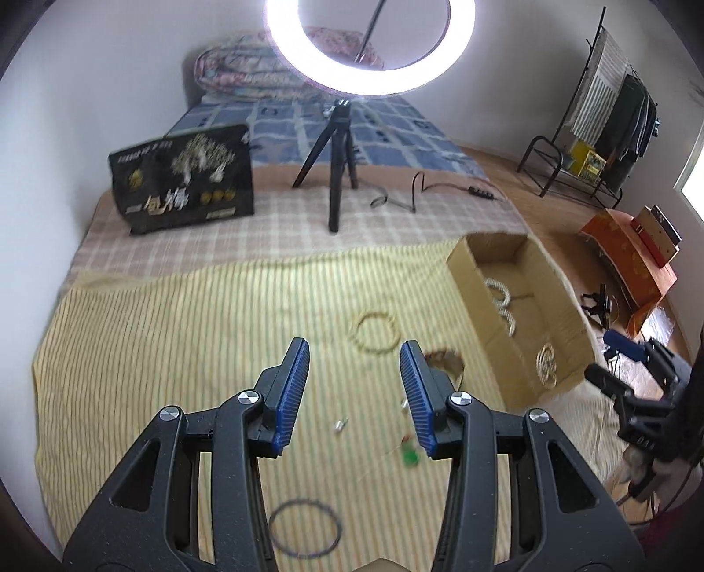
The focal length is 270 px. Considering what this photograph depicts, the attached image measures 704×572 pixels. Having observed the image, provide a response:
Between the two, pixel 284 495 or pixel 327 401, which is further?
pixel 327 401

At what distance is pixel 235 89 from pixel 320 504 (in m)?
1.184

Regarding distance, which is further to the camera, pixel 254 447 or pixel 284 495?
pixel 284 495

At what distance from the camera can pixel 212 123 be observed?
2.255 feet

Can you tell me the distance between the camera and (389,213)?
1.544 feet

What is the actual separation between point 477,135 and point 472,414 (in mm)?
2135

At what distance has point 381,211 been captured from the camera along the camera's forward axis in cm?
47.0

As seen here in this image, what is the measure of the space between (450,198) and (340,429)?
49.7cm

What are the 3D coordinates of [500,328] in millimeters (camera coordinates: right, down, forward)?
(177, 61, 286)

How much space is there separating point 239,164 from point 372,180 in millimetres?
278

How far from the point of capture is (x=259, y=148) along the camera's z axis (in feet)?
1.886

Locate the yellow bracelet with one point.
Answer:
(375, 334)

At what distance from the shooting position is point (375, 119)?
33.75 inches

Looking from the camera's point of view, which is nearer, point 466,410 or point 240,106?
point 466,410

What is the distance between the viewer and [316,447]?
22.8 cm

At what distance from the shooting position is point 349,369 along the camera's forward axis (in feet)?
0.938

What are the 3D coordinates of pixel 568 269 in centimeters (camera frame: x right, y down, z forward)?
(109.3, -4.2, 105.4)

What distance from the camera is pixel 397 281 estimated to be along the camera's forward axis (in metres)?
0.373
